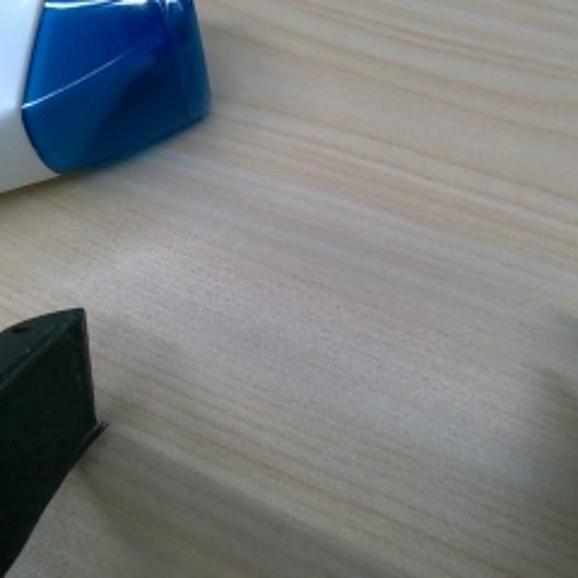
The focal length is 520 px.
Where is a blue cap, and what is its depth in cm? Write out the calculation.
Pixel: (116, 85)
Endpoints: (27, 86), (208, 86)
Span in the image = 208 - 27 = 181 px
Physical span ≈ 3.8 cm
Depth = focal length · physical span / span in the image = 520 · 3.8 / 181 = 10.9 cm
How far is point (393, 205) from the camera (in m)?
0.119
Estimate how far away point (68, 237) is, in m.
0.115
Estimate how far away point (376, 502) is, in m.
0.090
